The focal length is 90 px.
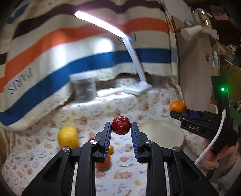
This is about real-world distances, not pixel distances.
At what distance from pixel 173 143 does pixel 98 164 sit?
0.827 feet

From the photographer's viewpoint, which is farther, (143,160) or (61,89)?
(61,89)

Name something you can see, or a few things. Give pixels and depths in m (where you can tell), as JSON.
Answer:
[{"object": "empty cream plate", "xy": [161, 134], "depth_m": 0.316}, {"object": "large yellow fruit", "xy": [68, 136], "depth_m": 0.241}, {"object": "white desk lamp", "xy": [135, 65], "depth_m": 0.367}, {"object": "worktop", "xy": [125, 102], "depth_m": 0.357}, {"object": "clear lidded tub", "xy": [83, 87]}, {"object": "small red apple", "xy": [121, 125], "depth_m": 0.113}]

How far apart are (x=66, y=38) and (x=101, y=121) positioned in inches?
13.59

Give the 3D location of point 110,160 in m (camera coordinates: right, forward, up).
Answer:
(-0.028, 0.237, -0.181)

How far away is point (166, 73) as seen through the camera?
0.343m

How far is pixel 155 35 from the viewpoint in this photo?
28.0 centimetres

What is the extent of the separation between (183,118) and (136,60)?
0.933 feet

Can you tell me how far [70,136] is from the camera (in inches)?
9.62

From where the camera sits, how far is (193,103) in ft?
1.190

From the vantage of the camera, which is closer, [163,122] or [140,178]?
[140,178]

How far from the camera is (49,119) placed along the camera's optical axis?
0.271m

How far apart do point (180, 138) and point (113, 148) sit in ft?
0.804

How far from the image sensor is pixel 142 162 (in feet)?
0.211

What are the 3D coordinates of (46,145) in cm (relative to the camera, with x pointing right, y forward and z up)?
(-30.8, 26.2, -18.7)

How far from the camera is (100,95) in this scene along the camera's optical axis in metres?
0.358

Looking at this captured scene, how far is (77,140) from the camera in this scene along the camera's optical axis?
0.872 feet

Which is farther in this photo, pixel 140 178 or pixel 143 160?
pixel 140 178
